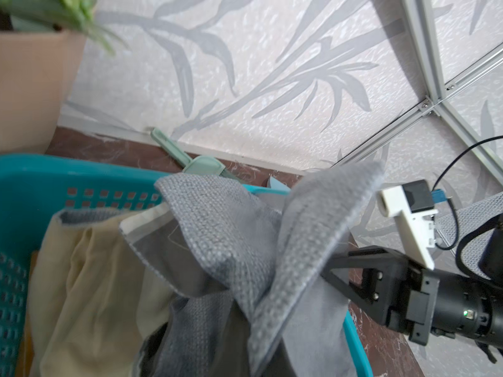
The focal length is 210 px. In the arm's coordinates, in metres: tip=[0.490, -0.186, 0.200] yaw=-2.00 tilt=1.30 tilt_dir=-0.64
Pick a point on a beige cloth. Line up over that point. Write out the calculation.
Beige cloth: at (82, 286)
Spot straight below the gripper: (252, 306)
Error right in the image ≈ -0.065 m
Error up in the image ≈ 0.014 m
Image right, in the arm's axes = (cos(yaw), sin(yaw)) = (cos(-2.00), sin(-2.00)) = (-0.416, -0.909)
Image up, in the arm's axes = (-sin(yaw), cos(yaw)) = (0.909, -0.416)
Move = error right · image right + error up · image up = -0.065 · (-0.416, -0.909) + 0.014 · (0.909, -0.416) = (0.040, 0.053) m
New position = tip + move = (0.490, -0.186) + (0.040, 0.053) = (0.530, -0.133) m
Length of the move = √(0.040² + 0.053²) = 0.066 m
Lined up before the move (within 0.02 m)? 0.066 ≥ 0.02, so no
